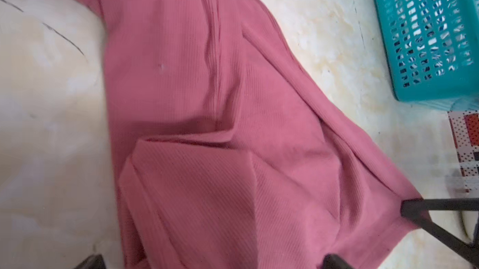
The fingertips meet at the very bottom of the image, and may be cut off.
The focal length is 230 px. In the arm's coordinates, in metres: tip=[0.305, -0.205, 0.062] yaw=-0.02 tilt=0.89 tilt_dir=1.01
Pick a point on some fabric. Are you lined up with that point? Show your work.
Fabric: at (208, 132)
Going straight down, the gripper lands at: (164, 248)
Offset right in the image ≈ 0.017 m
Offset up in the image ≈ 0.064 m
Image right, in the arm's axes = (cos(yaw), sin(yaw)) = (cos(-0.02), sin(-0.02)) = (1.000, -0.020)
Image up, in the arm's axes = (-sin(yaw), cos(yaw)) = (0.020, 1.000)
Move = offset right × image right + offset up × image up = 0.017 × (1.000, -0.020) + 0.064 × (0.020, 1.000) = (0.018, 0.064) m
New position = tip + move = (0.305, -0.205) + (0.018, 0.064) = (0.323, -0.141) m
Distance to move = √(0.018² + 0.064²) = 0.066 m
Lined up (within 0.02 m)? 0.066 ≥ 0.02, so no
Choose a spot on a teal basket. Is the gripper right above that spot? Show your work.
Teal basket: at (445, 38)
Going straight down, the gripper lands at: (164, 248)
Offset right in the image ≈ 0.348 m
Offset up in the image ≈ 0.220 m
Image right, in the arm's axes = (cos(yaw), sin(yaw)) = (cos(-0.02), sin(-0.02)) = (1.000, -0.020)
Image up, in the arm's axes = (-sin(yaw), cos(yaw)) = (0.020, 1.000)
Move = offset right × image right + offset up × image up = 0.348 × (1.000, -0.020) + 0.220 × (0.020, 1.000) = (0.352, 0.213) m
New position = tip + move = (0.305, -0.205) + (0.352, 0.213) = (0.657, 0.008) m
Distance to move = √(0.352² + 0.213²) = 0.411 m
Lined up (within 0.02 m)? 0.411 ≥ 0.02, so no
